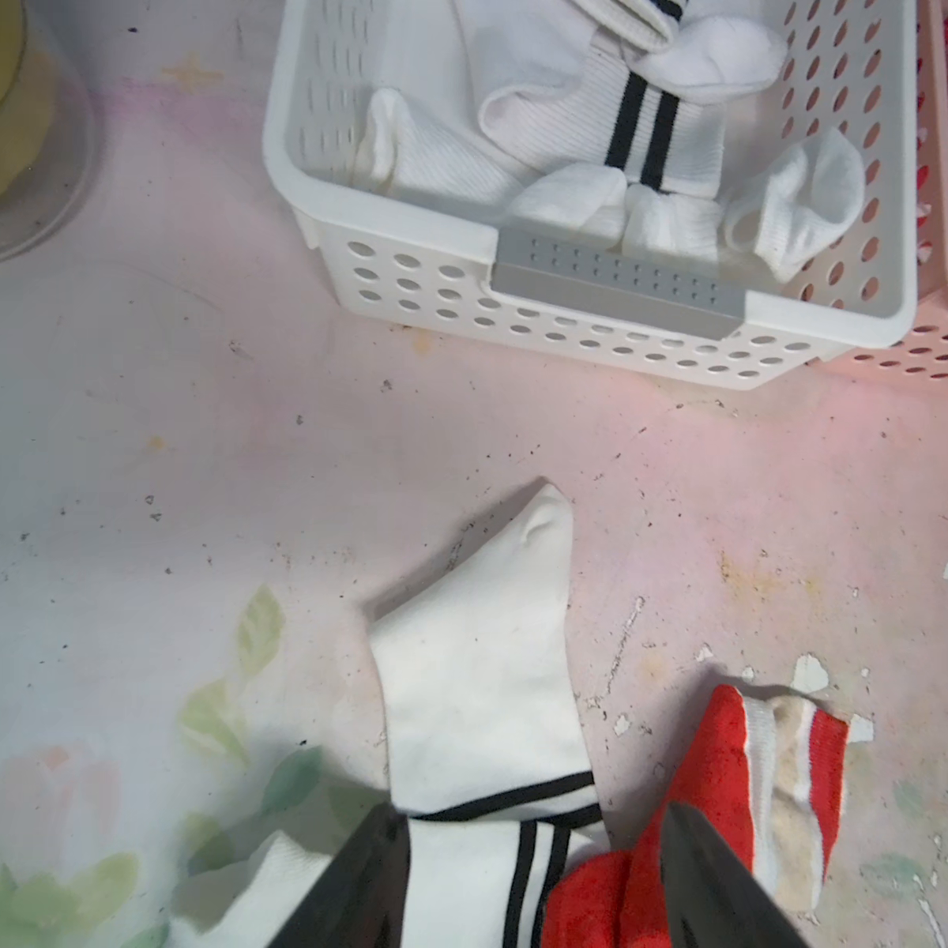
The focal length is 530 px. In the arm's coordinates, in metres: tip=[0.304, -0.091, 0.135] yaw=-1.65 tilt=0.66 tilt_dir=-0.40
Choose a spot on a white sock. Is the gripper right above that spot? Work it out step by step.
White sock: at (476, 681)
Going straight down, the gripper lands at: (465, 691)
Gap right in the image ≈ 0.005 m
Gap up in the image ≈ 0.003 m
Image right, in the arm's axes = (cos(yaw), sin(yaw)) = (cos(-1.65), sin(-1.65)) = (-0.079, -0.997)
Image up, in the arm's axes = (-sin(yaw), cos(yaw)) = (0.997, -0.079)
Move = gap right × image right + gap up × image up = 0.005 × (-0.079, -0.997) + 0.003 × (0.997, -0.079) = (0.003, -0.005) m
Target = tip + move = (0.304, -0.091) + (0.003, -0.005) = (0.307, -0.096) m
Length of the move = √(0.003² + (-0.005)²) = 0.006 m
Lined up (within 0.02 m)? 0.006 < 0.02, so yes
